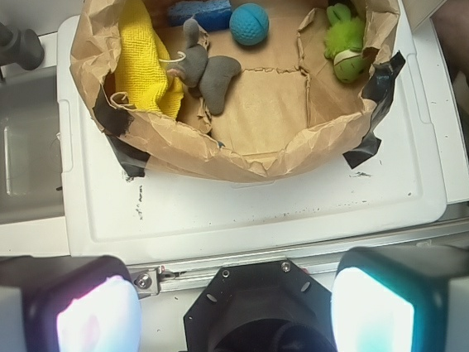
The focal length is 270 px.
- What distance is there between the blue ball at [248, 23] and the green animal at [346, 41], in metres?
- Somewhere around 0.100 m.
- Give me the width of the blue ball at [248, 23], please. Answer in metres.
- 0.040 m
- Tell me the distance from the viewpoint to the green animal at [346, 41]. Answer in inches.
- Roughly 10.5 in from the viewpoint.
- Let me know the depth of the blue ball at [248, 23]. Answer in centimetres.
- 26.8 cm or so.
